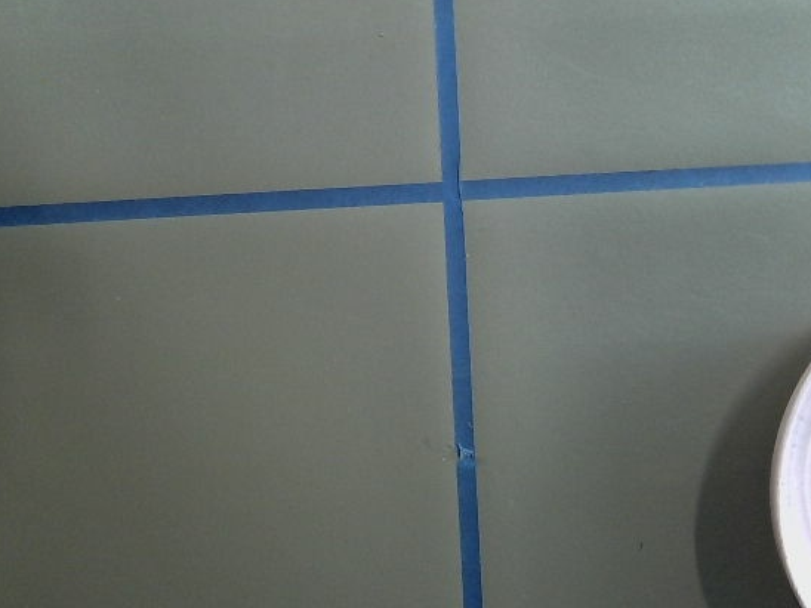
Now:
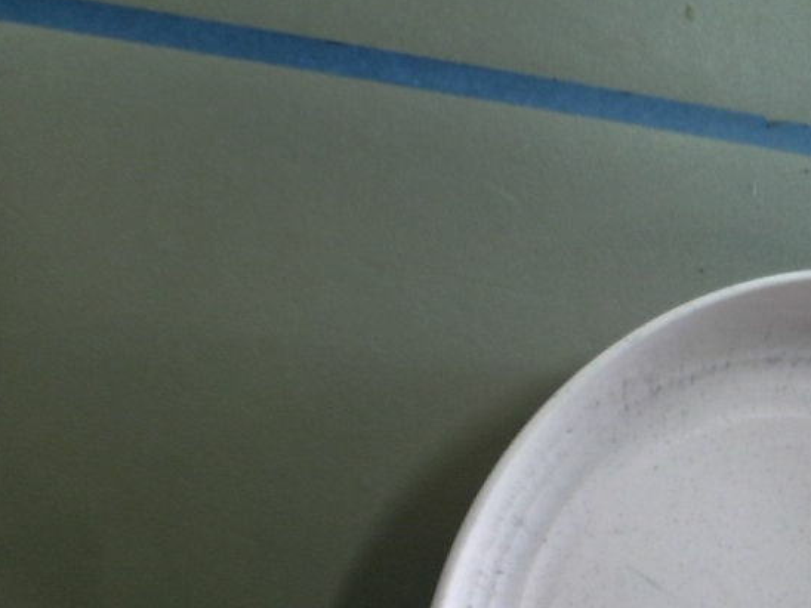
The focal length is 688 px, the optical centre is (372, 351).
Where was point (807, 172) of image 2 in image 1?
out of view
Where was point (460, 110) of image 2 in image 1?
[729, 193]
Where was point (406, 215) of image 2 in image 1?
[708, 260]
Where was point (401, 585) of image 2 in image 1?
[738, 461]
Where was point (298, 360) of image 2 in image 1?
[662, 351]
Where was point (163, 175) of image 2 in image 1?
[573, 265]
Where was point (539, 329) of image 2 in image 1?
[793, 309]
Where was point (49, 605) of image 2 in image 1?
[559, 499]
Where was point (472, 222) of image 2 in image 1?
[746, 256]
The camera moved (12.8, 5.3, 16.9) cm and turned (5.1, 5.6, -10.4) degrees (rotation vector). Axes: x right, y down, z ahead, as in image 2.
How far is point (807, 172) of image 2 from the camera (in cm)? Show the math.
Match in image 1: out of view, so can't triangulate
Depth: about 20.9 cm
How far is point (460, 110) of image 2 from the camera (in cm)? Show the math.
Match in image 1: (729, 193)
Lens distortion: small
Corrected for the turn = (729, 193) rotated by (-5.1, -5.6, 10.4) degrees = (660, 319)
Parallax in y = 319 - 110 = 209 px
Pixels from centre = 319 - 351 = -32 px
Depth = (focal length * move down - pixels from centre * move ahead) / parallax = (688 * 5.3 - (-32) * 16.9) / 209 = (3646.4 - (-540.8)) / 209 = 4187.2 / 209 = 20.0 cm
